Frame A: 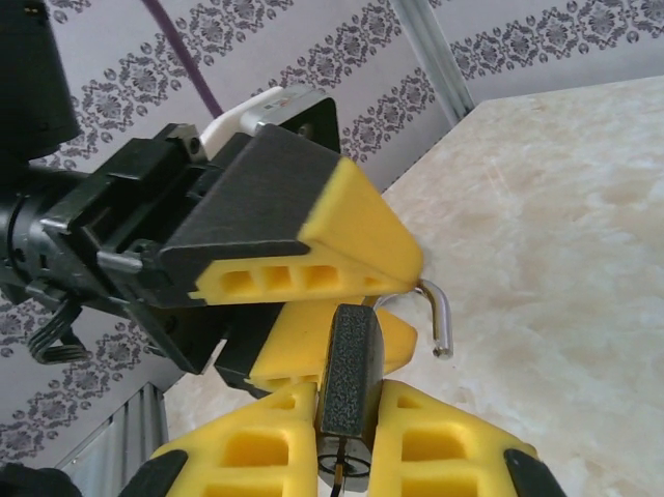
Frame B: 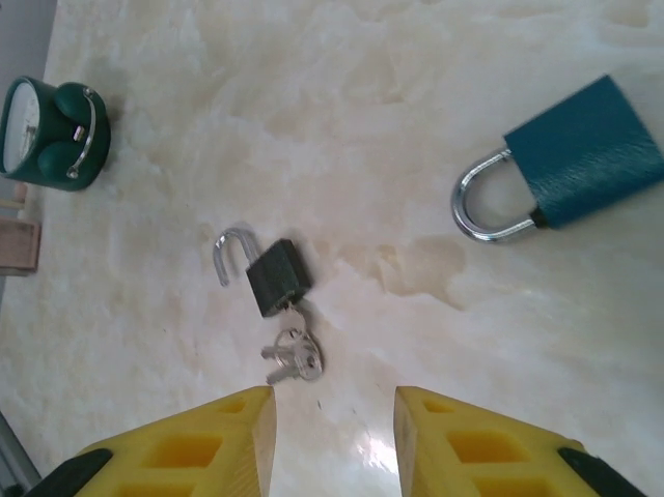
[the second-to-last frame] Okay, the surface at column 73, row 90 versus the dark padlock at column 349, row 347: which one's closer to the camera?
The dark padlock at column 349, row 347

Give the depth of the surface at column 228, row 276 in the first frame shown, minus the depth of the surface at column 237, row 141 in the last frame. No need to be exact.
-13 centimeters

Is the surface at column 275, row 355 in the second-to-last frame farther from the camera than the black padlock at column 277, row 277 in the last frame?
No

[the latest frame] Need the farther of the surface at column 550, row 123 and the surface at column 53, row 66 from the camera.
The surface at column 53, row 66

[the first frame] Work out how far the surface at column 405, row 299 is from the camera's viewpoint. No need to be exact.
43 centimeters

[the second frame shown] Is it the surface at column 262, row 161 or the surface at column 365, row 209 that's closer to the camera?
The surface at column 365, row 209

